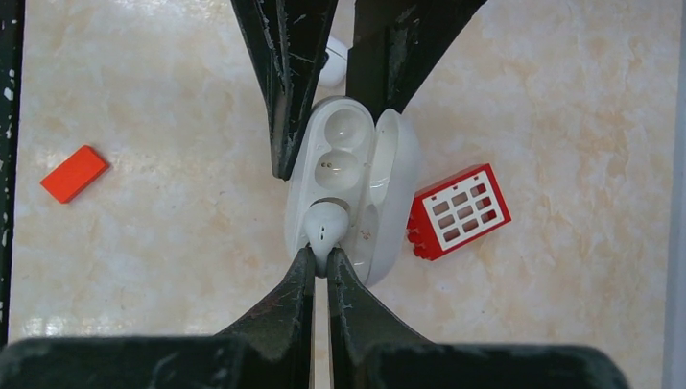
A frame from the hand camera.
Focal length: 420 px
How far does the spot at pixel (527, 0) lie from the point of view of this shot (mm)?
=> 463 millimetres
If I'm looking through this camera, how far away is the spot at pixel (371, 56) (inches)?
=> 6.2 inches
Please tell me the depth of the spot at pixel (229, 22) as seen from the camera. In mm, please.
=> 396 millimetres
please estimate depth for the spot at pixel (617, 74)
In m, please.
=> 0.489 metres
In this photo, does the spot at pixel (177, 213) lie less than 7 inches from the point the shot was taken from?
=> No
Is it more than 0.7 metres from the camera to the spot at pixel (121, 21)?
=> No
